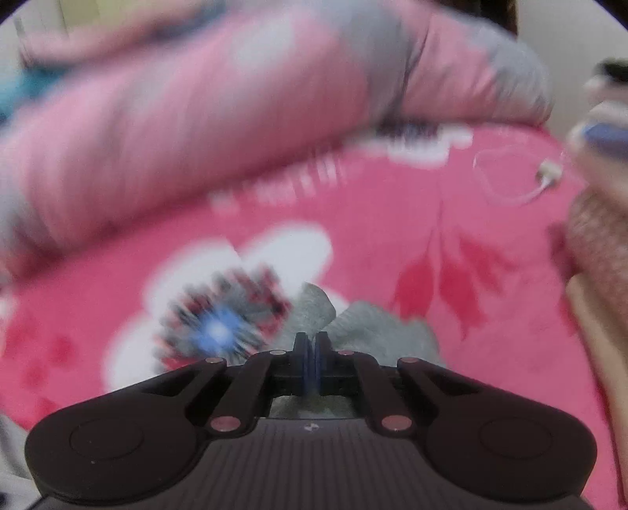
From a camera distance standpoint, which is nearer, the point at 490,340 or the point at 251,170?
the point at 490,340

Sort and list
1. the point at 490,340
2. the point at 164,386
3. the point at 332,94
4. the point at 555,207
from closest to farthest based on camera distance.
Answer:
the point at 164,386
the point at 490,340
the point at 555,207
the point at 332,94

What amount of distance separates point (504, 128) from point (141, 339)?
65.8 cm

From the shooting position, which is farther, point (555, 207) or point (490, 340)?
point (555, 207)

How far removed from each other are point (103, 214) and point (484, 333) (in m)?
0.475

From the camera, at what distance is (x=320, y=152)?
16.04 inches

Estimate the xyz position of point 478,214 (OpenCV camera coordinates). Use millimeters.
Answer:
(174, -64, 278)

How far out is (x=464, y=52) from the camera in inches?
13.81

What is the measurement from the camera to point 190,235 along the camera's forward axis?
333 mm

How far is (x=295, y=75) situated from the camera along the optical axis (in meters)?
0.300

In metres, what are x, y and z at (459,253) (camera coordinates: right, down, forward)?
(0.131, -0.018, 0.248)

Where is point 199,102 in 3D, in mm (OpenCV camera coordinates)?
(-143, -207, 289)

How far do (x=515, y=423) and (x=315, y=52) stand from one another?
400 millimetres

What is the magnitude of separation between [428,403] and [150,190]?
15.52 inches

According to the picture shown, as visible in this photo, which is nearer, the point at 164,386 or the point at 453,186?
the point at 164,386

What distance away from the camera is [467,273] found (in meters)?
0.232

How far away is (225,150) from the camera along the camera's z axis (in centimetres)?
33.4

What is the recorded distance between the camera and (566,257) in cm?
21.8

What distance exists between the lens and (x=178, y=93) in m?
0.282

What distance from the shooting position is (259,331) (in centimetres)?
22.9

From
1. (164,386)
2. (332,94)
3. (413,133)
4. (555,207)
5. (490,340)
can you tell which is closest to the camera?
(164,386)

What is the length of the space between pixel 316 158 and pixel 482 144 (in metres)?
0.269
